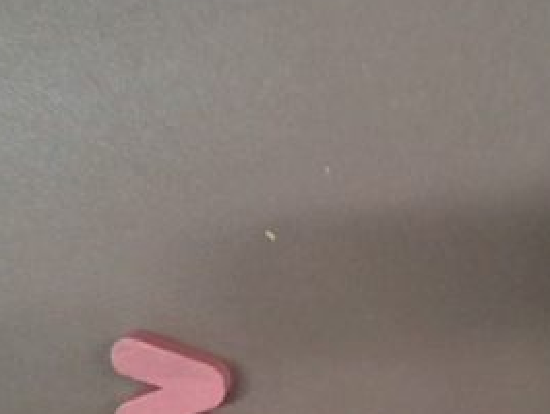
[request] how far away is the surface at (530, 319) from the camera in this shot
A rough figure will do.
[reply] 17cm.
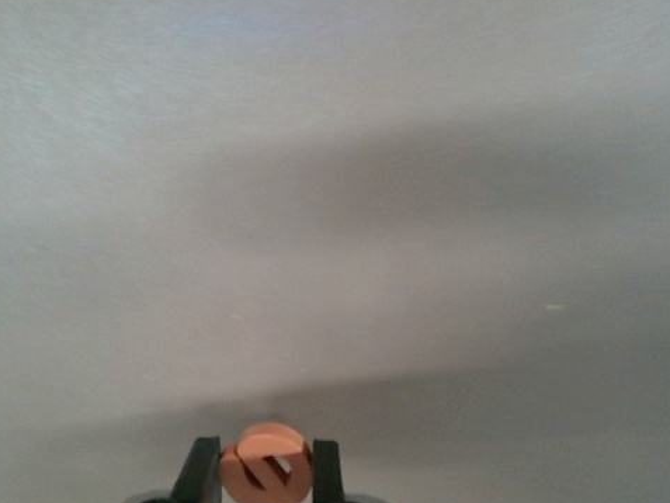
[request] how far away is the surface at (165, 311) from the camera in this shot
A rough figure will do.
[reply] 17cm.
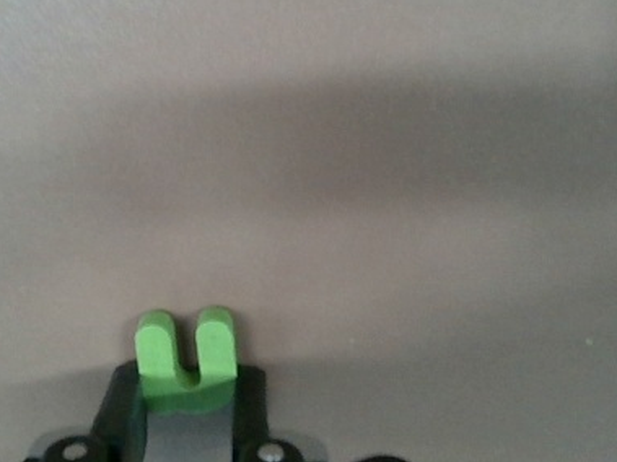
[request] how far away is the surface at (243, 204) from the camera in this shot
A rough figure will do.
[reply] 15cm.
